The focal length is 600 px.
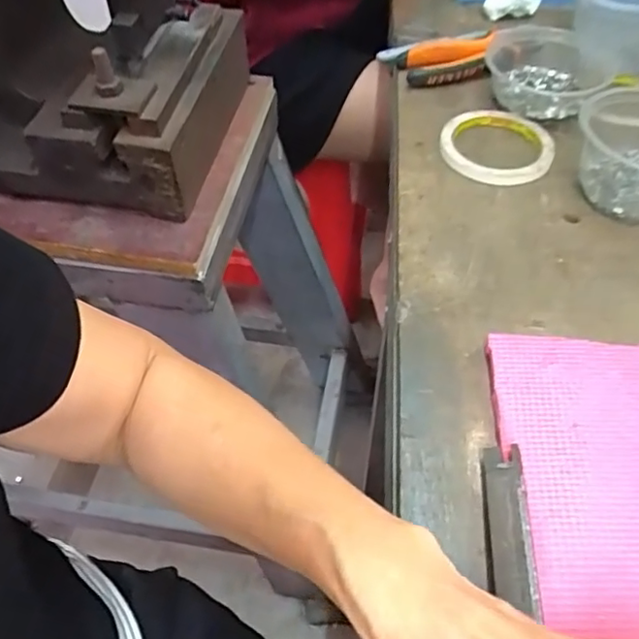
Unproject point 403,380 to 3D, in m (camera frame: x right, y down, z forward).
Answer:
(0.055, 0.040, 0.388)

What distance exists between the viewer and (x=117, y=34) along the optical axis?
0.50m

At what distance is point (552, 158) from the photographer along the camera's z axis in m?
0.52

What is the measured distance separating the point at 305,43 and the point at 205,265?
504 millimetres

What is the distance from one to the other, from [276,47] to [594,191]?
58.4 cm

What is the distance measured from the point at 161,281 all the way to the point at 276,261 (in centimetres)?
34.1

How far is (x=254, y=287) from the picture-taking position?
1.25 meters

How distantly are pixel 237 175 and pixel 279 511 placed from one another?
0.41m

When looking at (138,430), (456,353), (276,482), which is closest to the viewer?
(276,482)

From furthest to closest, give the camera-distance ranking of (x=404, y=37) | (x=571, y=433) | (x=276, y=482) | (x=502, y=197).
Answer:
1. (x=404, y=37)
2. (x=502, y=197)
3. (x=571, y=433)
4. (x=276, y=482)

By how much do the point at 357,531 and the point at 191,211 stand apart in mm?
370

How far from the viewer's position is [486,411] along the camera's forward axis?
1.226 feet

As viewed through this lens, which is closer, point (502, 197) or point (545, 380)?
point (545, 380)

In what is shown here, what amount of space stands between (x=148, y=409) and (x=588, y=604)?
24.2 centimetres

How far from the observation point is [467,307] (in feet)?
1.40

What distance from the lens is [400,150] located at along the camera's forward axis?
52.6cm

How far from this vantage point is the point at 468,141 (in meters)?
0.54

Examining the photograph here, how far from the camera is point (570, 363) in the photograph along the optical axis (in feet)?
1.25

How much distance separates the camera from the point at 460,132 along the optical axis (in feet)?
1.77

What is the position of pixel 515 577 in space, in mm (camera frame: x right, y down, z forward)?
(96, 127, 292)

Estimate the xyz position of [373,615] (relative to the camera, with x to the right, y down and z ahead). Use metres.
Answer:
(0.021, 0.113, 0.227)

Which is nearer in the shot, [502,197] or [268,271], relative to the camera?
[502,197]

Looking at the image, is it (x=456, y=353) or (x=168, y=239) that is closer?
(x=456, y=353)
